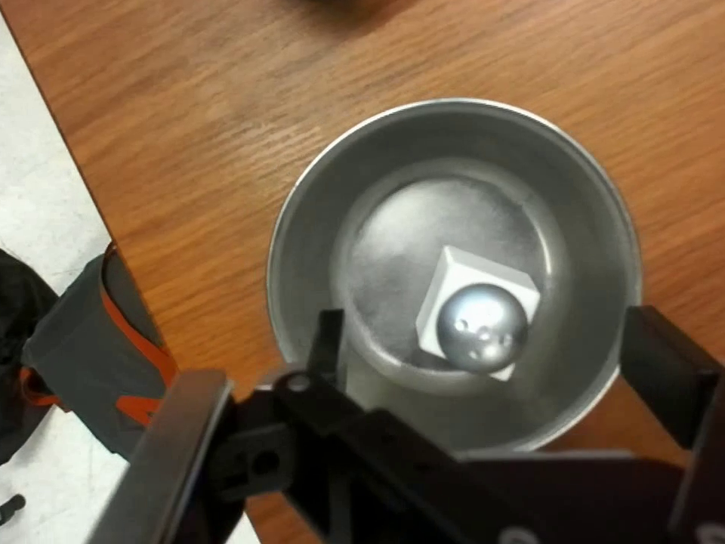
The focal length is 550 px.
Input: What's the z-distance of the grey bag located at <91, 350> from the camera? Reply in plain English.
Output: The range from the camera to the grey bag located at <91, 350> is 94.4 cm.
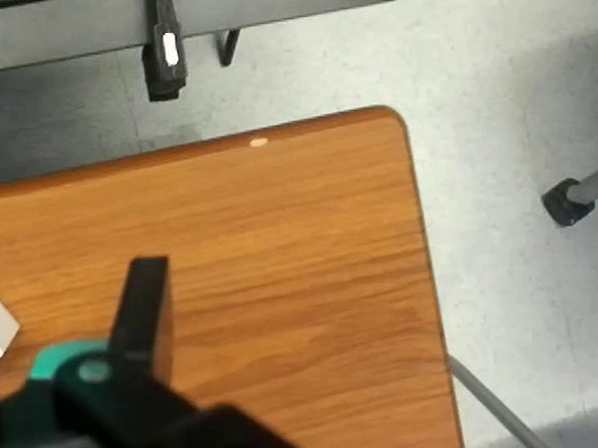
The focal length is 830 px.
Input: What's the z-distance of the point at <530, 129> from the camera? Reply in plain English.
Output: The range from the camera to the point at <530, 129> is 135.8 cm.
